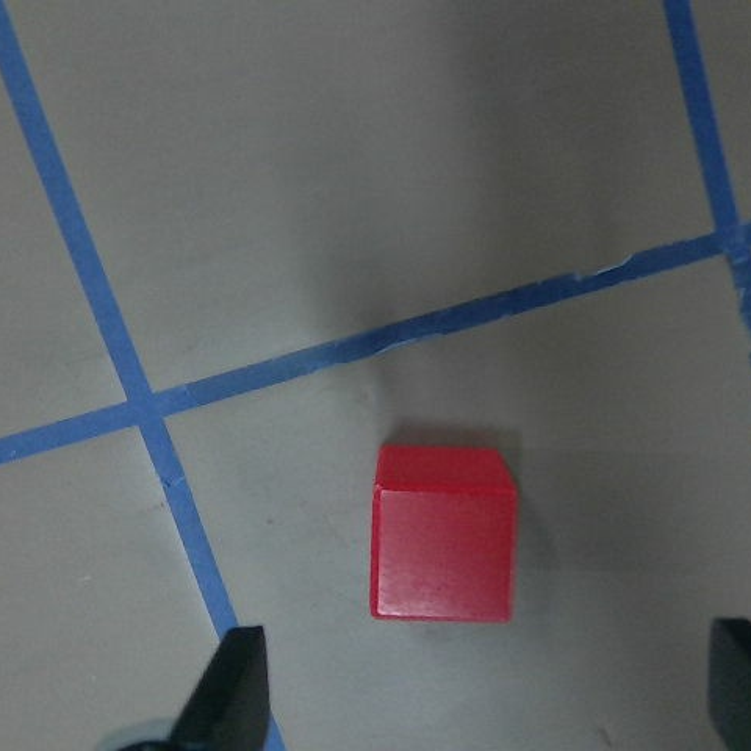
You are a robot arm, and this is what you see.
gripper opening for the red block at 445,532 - 5 centimetres
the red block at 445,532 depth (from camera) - 24 centimetres
